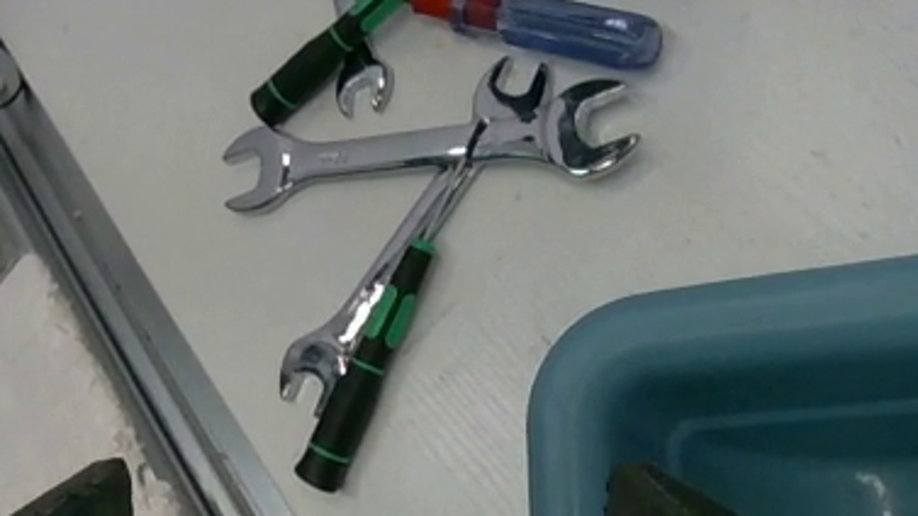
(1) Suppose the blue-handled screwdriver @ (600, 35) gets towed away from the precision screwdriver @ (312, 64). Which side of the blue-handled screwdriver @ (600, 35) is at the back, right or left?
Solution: Left.
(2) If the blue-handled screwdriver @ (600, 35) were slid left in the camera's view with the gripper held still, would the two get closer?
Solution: Yes.
